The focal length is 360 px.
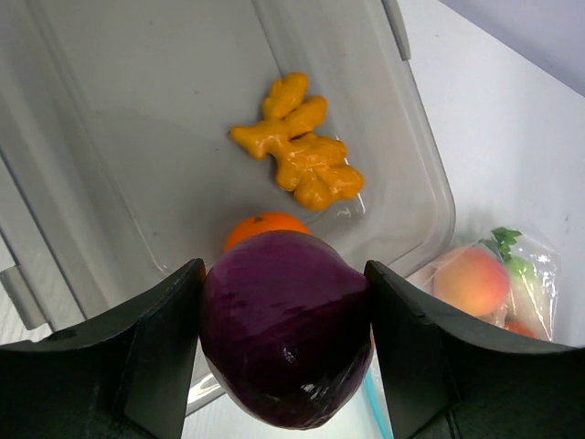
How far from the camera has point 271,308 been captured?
10.7 cm

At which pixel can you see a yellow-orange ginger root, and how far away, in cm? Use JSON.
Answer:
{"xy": [297, 155], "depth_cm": 32.2}

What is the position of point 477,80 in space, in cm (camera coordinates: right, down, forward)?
(24.0, -18.7, 46.2)

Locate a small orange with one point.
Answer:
(260, 226)

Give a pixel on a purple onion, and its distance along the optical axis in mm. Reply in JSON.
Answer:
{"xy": [285, 366], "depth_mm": 103}

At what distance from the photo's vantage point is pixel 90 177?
0.906 feet

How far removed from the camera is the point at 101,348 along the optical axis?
6.1cm

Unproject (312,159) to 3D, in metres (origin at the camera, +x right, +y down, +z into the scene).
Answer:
(0.017, -0.058, 0.325)

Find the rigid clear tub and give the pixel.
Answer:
(136, 110)

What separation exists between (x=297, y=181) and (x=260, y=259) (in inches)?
8.48

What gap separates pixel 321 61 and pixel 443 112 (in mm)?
174

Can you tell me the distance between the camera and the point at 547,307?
0.42 meters

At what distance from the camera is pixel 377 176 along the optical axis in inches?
15.35

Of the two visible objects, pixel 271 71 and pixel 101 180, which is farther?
pixel 271 71

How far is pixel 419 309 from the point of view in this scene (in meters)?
0.09

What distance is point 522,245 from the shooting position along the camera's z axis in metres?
0.42

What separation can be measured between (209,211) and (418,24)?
33.8 centimetres

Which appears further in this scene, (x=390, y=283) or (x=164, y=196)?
(x=164, y=196)

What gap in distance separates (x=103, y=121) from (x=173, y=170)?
65 mm

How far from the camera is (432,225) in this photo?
1.033 feet

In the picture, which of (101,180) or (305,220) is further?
(305,220)
